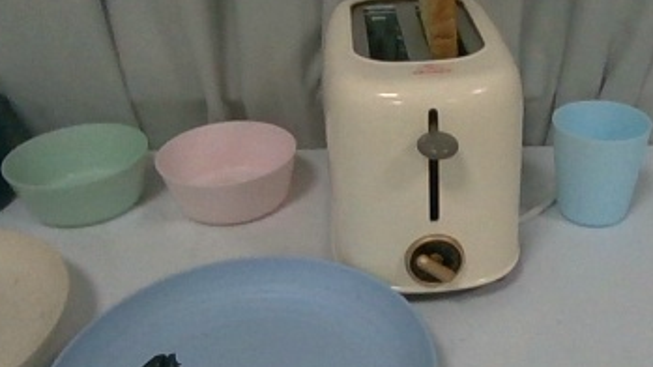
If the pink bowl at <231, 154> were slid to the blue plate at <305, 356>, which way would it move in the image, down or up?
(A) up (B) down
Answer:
B
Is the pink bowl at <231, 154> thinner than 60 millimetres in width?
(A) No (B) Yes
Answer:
A
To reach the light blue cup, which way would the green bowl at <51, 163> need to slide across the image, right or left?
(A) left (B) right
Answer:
B
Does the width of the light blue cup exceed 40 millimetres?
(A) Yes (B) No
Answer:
A
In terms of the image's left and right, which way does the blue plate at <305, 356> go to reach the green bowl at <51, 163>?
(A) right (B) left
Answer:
B
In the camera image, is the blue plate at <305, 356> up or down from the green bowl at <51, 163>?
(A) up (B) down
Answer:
B
